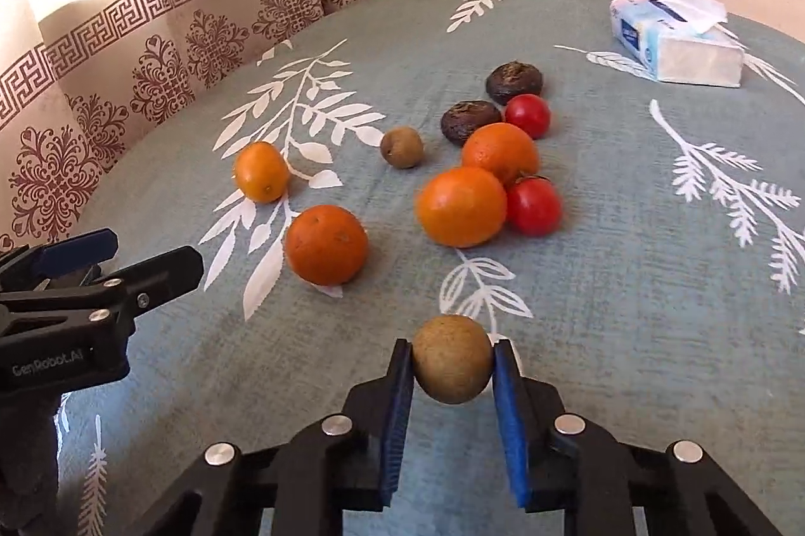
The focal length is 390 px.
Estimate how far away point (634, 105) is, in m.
0.247
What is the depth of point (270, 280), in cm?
18.8
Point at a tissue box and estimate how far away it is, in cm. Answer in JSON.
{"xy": [652, 32], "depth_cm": 25.0}
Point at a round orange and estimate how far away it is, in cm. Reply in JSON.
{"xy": [462, 207], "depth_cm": 16.7}
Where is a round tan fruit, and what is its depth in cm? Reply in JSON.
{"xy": [452, 350], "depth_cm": 11.1}
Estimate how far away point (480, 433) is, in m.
0.129
